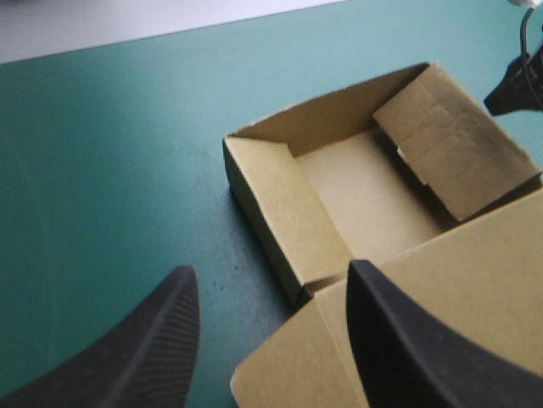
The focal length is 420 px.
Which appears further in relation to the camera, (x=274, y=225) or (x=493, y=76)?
(x=493, y=76)

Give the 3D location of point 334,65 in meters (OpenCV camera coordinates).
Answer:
(0.102, -0.181, 0.648)

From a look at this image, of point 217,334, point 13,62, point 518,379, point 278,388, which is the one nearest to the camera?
point 518,379

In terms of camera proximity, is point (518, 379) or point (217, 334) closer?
point (518, 379)

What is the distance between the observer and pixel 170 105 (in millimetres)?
597

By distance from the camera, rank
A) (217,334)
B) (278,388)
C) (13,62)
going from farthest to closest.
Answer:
(13,62) > (217,334) > (278,388)

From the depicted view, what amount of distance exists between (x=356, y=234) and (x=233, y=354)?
0.195m

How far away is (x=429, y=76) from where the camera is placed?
506 millimetres

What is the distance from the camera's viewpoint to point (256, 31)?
0.680 metres

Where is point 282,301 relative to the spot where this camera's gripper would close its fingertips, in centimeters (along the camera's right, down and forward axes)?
(1.4, 10.0, 34.8)

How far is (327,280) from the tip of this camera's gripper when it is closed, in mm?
281

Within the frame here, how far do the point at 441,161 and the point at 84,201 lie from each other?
433mm

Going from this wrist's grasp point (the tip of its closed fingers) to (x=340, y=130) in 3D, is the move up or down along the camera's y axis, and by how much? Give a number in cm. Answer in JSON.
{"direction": "up", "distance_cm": 10.1}

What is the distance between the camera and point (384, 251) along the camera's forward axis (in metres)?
0.494

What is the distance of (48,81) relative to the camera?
24.08 inches

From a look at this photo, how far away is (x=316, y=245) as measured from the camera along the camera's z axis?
419 millimetres

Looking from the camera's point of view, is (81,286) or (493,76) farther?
(493,76)

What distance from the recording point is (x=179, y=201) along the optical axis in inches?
20.57

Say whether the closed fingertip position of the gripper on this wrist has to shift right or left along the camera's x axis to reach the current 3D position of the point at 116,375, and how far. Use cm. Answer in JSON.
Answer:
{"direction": "left", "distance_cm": 2.6}

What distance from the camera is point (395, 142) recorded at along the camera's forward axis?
1.765 ft

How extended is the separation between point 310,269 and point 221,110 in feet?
0.982

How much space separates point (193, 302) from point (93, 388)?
0.047 meters

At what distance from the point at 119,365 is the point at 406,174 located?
1.710 ft

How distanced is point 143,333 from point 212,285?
40.4 cm

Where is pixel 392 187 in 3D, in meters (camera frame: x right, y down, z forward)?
(0.159, 0.005, 0.538)

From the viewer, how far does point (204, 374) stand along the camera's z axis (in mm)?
429

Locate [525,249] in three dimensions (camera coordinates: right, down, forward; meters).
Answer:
(0.218, 0.056, 0.359)
